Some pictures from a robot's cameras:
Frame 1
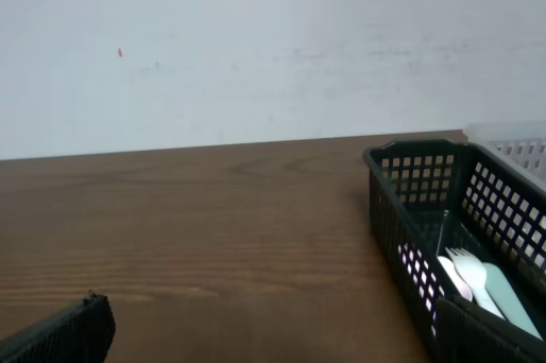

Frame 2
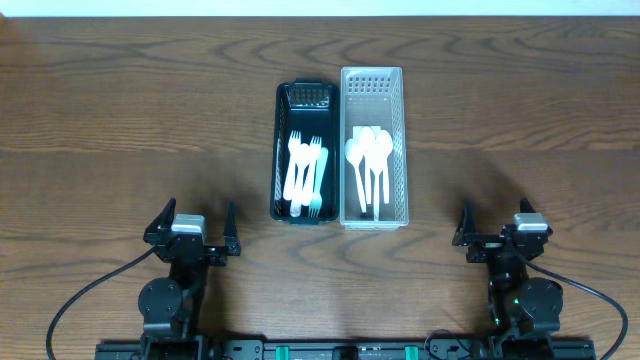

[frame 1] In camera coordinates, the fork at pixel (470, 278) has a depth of 310 mm.
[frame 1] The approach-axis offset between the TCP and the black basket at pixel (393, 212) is 190 mm.
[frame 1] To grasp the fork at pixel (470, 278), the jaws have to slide right.
